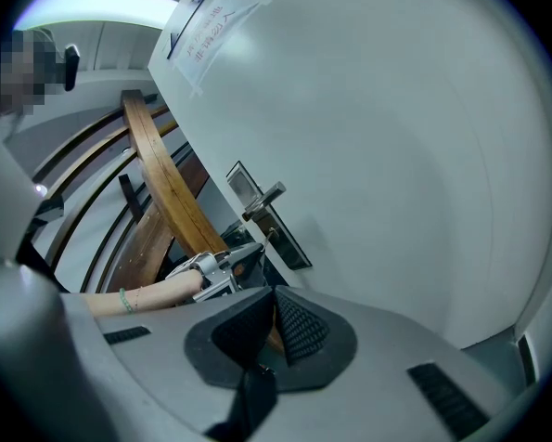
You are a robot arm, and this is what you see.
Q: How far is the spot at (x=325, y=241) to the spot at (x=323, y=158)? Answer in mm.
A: roughly 188 millimetres
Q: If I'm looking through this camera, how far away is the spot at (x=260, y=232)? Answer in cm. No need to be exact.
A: roughly 41 centimetres
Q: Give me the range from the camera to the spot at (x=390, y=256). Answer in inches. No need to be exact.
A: roughly 10 inches
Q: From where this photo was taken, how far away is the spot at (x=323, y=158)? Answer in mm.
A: roughly 248 millimetres
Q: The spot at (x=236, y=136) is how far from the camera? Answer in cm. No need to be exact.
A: roughly 31 centimetres
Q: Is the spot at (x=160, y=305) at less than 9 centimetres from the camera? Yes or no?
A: no
